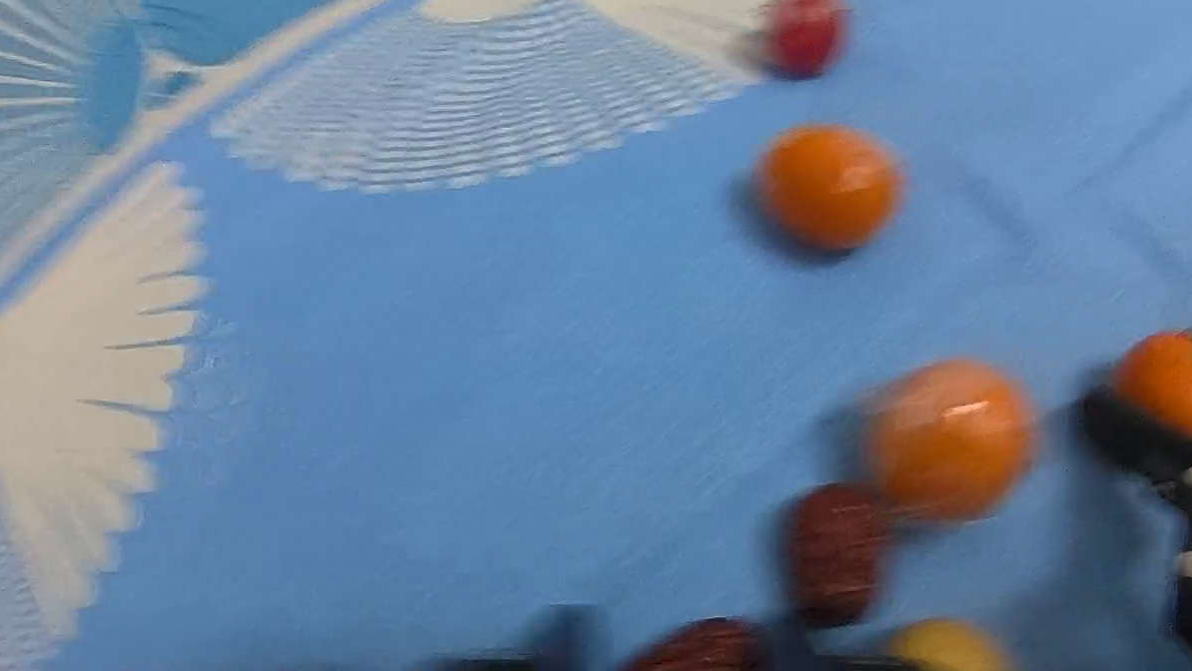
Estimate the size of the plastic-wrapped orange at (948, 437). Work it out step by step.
Real span ≈ 3.5 cm
Opposite edges: (904, 376), (997, 504)
Span in the image = sqrt((997 - 904)^2 + (504 - 376)^2) = 158 px
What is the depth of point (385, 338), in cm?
20.1
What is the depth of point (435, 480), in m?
0.18
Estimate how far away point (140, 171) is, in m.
0.23
